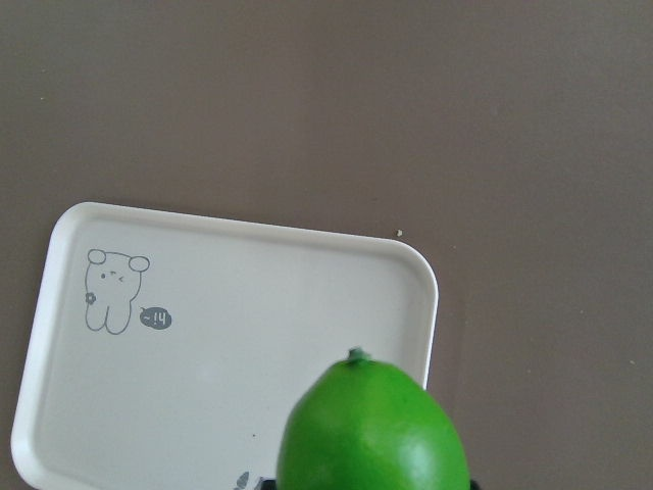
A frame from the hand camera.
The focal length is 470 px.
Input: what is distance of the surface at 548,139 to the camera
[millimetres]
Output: 290 millimetres
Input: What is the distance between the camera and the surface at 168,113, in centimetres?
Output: 37.6 centimetres
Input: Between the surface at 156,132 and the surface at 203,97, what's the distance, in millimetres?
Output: 48 millimetres
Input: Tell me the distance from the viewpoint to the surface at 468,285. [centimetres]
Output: 29.3 centimetres
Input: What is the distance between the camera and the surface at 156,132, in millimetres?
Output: 377 millimetres
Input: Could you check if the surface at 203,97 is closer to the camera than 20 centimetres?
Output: No
